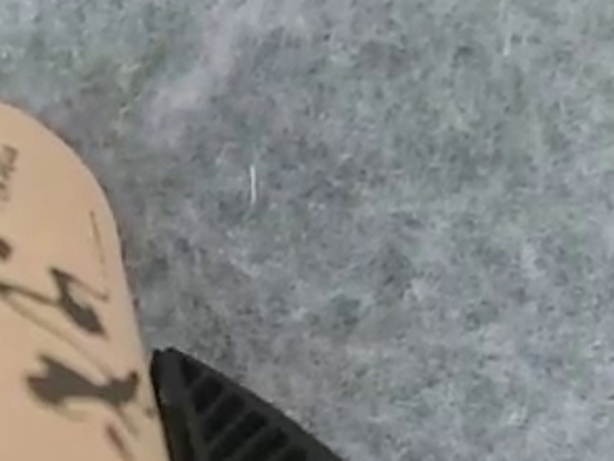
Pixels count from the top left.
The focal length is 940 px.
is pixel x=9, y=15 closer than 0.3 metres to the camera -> Yep.
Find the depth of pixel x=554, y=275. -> Roughly 0.15 metres.
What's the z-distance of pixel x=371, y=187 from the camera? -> Roughly 0.14 metres.
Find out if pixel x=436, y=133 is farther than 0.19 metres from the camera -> Nope.
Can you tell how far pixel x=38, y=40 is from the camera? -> Roughly 0.13 metres.
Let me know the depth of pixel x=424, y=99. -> Roughly 0.14 metres.
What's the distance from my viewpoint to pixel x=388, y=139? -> Roughly 0.14 metres.
